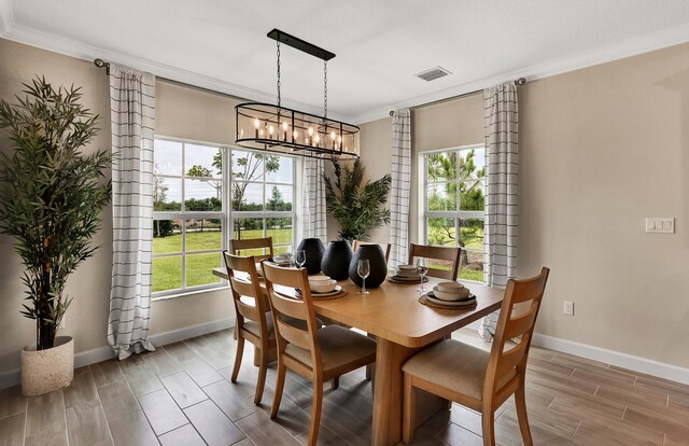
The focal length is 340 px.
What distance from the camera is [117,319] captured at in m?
2.96

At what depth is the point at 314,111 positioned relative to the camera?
4.46 metres

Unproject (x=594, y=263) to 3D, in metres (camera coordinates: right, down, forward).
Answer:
(2.15, 0.35, 2.94)

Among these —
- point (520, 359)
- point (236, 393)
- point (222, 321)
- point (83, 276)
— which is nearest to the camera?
point (520, 359)

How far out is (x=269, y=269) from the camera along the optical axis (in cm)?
183

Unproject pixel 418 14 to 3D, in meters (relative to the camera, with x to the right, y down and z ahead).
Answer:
(0.51, -1.43, 2.35)

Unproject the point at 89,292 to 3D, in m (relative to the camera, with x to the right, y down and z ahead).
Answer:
(-2.16, 0.59, 2.90)

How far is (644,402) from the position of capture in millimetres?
2281

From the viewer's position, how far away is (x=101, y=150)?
292cm

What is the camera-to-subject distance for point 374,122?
466 cm

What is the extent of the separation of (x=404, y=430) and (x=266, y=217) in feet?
9.55

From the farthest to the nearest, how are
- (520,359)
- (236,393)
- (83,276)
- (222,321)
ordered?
(222,321) → (83,276) → (236,393) → (520,359)

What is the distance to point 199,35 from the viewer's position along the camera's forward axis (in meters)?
2.62

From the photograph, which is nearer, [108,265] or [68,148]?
[68,148]

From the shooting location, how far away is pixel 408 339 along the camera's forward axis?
1417 mm

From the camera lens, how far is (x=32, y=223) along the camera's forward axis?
7.62ft

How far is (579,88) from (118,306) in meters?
4.41

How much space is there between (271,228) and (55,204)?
2178mm

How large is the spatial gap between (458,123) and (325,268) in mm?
2391

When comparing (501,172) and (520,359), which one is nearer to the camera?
(520,359)

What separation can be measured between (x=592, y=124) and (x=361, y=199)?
249 centimetres

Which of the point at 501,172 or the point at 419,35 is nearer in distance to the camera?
the point at 419,35

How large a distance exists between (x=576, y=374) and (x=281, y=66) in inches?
142
